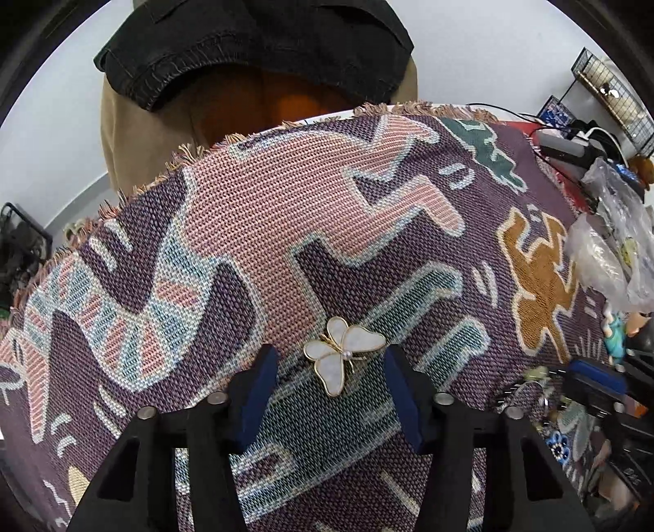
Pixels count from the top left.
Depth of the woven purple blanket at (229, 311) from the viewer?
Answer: 12.7cm
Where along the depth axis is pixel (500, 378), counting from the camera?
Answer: 13.3cm
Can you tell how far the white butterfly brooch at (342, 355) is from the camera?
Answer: 12.6cm
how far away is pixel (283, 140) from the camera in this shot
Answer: 13.6cm
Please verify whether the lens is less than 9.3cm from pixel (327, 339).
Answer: No
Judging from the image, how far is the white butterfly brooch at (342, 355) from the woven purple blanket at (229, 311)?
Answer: 6.4cm
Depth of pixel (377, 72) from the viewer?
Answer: 26.5cm
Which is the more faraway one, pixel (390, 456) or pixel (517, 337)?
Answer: Pixel (517, 337)
